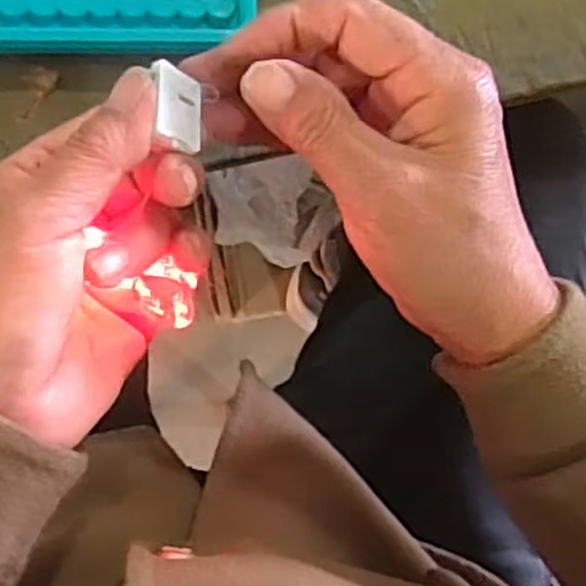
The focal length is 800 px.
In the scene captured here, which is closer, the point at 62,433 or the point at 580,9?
the point at 62,433

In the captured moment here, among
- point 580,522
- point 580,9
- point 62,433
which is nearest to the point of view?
point 62,433

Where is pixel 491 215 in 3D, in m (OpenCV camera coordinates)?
(0.061, -0.024, 0.249)

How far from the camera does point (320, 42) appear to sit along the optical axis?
24.9 centimetres

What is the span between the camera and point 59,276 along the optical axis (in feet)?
0.75

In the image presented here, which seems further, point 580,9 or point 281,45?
point 580,9

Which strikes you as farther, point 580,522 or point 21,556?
point 580,522

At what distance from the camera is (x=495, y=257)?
25.1 centimetres

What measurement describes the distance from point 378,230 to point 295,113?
4.5cm

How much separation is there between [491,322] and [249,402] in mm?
162

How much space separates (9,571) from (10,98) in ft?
0.59

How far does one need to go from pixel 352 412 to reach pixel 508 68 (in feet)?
0.67

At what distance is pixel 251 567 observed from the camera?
0.25 m

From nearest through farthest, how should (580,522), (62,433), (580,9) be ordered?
(62,433), (580,522), (580,9)

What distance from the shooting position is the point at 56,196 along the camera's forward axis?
0.23 m

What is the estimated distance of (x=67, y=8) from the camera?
0.996ft

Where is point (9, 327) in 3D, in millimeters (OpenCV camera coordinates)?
(-80, 10, 221)

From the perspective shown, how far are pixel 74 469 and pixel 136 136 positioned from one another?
105mm

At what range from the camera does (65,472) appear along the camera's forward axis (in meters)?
0.24

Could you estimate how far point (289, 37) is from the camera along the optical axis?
0.818ft

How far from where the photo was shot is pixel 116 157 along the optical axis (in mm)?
237

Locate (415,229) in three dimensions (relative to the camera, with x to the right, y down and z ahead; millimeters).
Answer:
(36, -19, 241)
